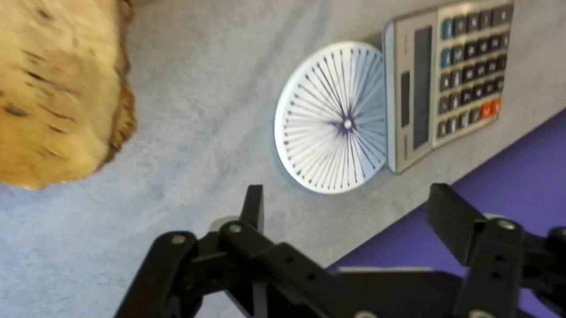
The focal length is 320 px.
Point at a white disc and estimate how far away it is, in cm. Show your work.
Position in the image: (330, 128)
Edge pixels: (327, 46), (332, 193)
Apparent span = √((332 - 327)² + (193 - 46)²) = 147 px
True span ≈ 10.2 cm
Depth = focal length × true span / apparent span = 320 × 10.2 / 147 = 22.2 cm
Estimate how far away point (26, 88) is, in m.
0.117
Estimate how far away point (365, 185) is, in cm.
25.6
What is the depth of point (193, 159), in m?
0.192
